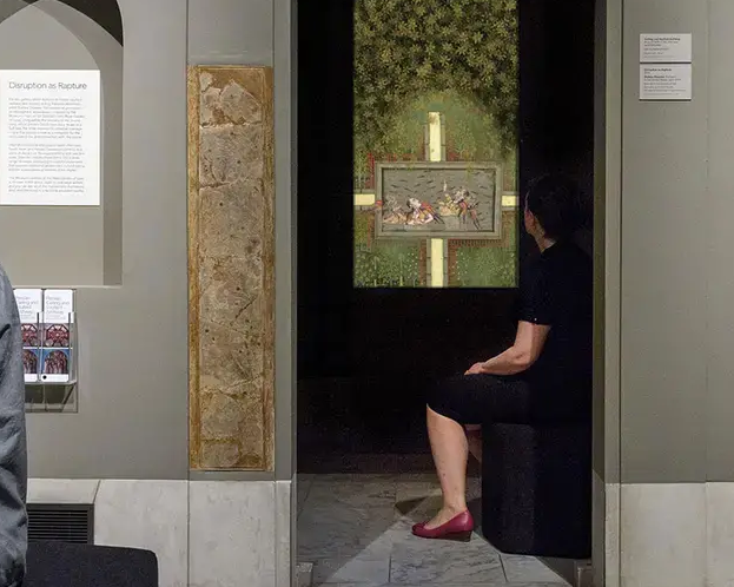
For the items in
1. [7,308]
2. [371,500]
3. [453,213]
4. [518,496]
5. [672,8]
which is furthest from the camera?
[453,213]

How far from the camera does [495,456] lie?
16.2 feet

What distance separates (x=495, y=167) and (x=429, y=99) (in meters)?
0.68

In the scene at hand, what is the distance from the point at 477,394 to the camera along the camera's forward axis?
5003 mm

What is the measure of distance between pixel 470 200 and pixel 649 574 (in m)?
3.78

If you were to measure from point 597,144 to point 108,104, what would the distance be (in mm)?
2070

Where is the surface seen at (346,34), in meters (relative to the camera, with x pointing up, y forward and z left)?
(1.85, 7.60, 0.14)

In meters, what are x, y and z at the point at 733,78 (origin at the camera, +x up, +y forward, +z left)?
(0.85, 4.15, -1.46)

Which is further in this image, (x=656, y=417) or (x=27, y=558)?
(x=656, y=417)

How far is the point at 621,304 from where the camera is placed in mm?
4219

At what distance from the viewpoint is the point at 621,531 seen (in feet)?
13.8

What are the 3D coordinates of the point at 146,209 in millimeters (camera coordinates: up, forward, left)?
(340, 4327, 879)

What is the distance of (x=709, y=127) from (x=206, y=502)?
249 cm

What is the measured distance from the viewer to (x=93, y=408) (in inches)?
173

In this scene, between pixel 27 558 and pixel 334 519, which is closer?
pixel 27 558

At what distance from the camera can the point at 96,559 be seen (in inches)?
105

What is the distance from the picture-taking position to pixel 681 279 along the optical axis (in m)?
4.18

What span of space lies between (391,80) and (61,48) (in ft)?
11.0

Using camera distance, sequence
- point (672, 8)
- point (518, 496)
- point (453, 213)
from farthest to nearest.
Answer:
1. point (453, 213)
2. point (518, 496)
3. point (672, 8)

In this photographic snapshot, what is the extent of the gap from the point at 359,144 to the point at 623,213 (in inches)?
145

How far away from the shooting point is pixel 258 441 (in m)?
4.30

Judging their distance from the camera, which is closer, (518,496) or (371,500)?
(518,496)

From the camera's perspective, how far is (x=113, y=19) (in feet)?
15.0
